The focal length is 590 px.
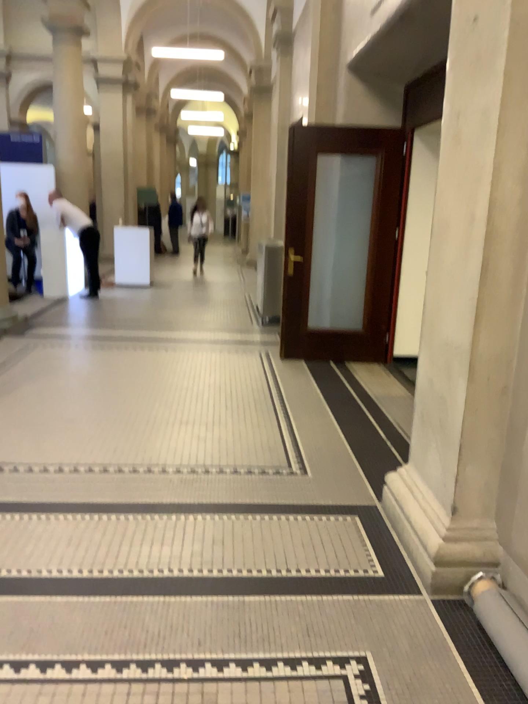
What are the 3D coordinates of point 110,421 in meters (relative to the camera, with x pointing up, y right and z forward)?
(-0.50, -1.01, 3.88)

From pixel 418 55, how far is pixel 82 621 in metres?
4.26

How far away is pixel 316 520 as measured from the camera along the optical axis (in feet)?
9.25

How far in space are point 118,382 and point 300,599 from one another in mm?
2596

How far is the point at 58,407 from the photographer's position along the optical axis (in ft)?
13.4

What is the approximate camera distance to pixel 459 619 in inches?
86.1

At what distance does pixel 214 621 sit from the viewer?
2.13 m

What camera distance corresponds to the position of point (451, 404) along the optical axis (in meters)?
2.36

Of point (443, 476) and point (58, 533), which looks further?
point (58, 533)

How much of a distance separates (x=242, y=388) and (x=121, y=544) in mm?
1967

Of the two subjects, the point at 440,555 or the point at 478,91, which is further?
the point at 440,555

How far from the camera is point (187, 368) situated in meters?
4.72

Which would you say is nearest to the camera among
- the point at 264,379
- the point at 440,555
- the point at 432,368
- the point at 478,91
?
the point at 478,91

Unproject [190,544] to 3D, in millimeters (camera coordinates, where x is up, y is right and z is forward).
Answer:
(-876, -320, 2576)

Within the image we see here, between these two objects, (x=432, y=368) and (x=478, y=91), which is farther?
(x=432, y=368)

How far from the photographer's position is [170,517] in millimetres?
2787

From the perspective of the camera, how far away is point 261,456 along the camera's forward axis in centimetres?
343

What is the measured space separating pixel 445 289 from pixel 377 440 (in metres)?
1.52

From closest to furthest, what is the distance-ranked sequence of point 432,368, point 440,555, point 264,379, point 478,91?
point 478,91 < point 440,555 < point 432,368 < point 264,379

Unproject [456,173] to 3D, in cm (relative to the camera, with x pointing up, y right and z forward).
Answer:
(66, 75, 229)

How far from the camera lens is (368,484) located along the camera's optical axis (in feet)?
10.5

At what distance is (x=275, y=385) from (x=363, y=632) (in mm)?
2506

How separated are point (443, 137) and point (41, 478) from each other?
2580 mm
